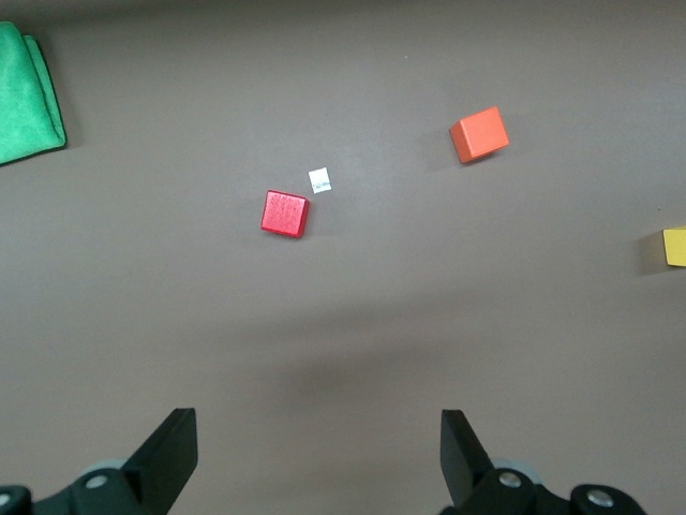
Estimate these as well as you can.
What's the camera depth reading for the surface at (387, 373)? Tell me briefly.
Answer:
About 57.5 cm.
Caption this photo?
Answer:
A robot gripper over a grey surface with scattered objects.
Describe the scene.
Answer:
A few coloured blocks and a small white square lie spread out on a plain grey surface. A folded green cloth is partly visible at the upper left, and a yellow block is cut off by the right edge. Two black gripper fingers reach in from the bottom corners.
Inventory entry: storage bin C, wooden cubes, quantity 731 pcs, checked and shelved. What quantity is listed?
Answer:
The listed quantity is 731 pcs.
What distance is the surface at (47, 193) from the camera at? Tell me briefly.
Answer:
Roughly 54.8 cm.
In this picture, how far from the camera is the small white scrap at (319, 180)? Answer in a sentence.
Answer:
I'd estimate 55.4 cm.
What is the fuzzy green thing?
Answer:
It is a folded cloth.
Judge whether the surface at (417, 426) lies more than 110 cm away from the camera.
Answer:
no
